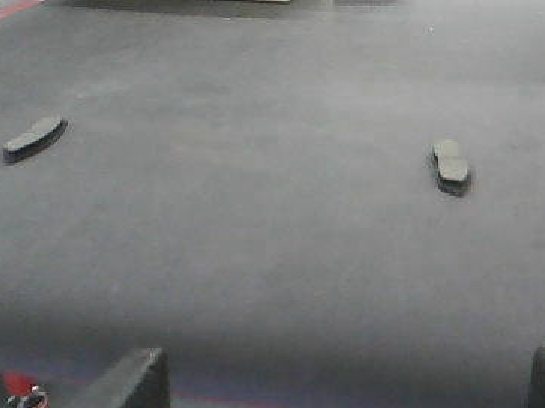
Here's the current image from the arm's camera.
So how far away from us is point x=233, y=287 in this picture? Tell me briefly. Looks like 25.0 inches.
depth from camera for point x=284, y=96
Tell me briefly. Close to 39.9 inches.
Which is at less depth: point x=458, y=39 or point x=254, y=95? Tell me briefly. Point x=254, y=95 sits closer.
